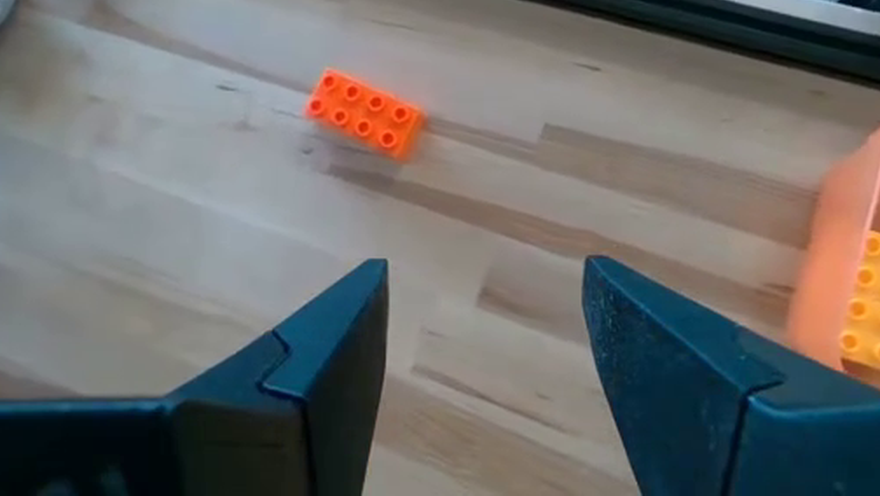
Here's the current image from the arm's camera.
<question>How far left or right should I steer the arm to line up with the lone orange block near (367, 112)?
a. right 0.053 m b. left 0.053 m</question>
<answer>b</answer>
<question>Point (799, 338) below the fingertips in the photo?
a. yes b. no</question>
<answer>a</answer>
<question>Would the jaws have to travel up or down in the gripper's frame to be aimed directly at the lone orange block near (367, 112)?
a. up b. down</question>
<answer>b</answer>
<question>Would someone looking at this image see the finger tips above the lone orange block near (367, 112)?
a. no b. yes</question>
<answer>a</answer>
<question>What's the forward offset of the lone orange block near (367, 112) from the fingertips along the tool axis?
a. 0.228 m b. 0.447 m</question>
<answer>a</answer>
